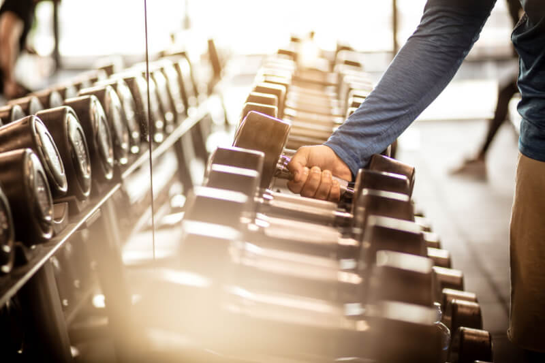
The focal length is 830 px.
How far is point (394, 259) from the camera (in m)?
1.003
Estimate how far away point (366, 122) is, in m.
1.366
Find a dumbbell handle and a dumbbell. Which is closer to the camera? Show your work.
Dumbbell handle: at (289, 176), depth ≈ 132.4 cm
Dumbbell: at (287, 321), depth ≈ 97.8 cm
Depths: 97.8 < 132.4
Answer: dumbbell
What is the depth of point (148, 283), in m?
0.968
